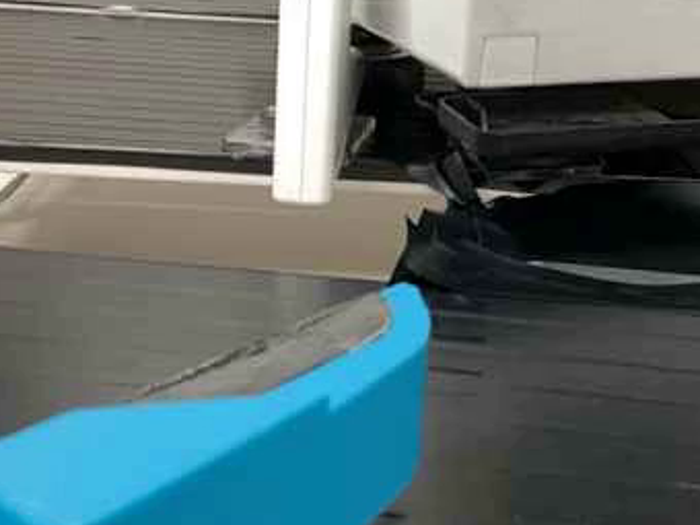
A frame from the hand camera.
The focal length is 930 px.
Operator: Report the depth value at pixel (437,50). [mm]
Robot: I'd estimate 279mm.
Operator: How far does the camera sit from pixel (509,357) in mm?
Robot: 232mm or so.
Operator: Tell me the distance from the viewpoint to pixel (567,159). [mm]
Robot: Approximately 323mm.
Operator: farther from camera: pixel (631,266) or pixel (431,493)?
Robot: That's pixel (631,266).
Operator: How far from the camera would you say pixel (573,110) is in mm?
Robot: The camera is 294mm from pixel (573,110).
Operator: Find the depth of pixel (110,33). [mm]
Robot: I'd estimate 502mm.
